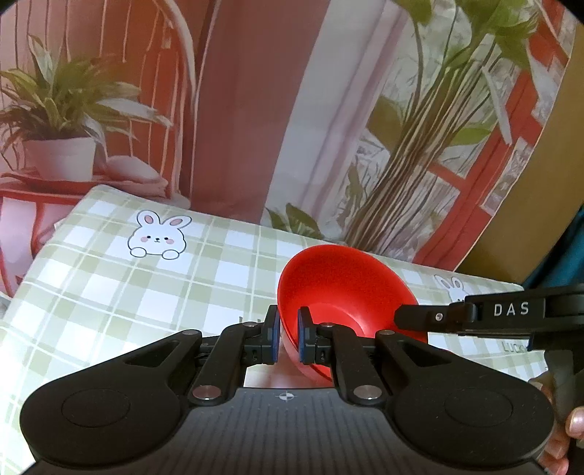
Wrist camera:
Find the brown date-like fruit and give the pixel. This image doesn't seem to have a brown date-like fruit in it.
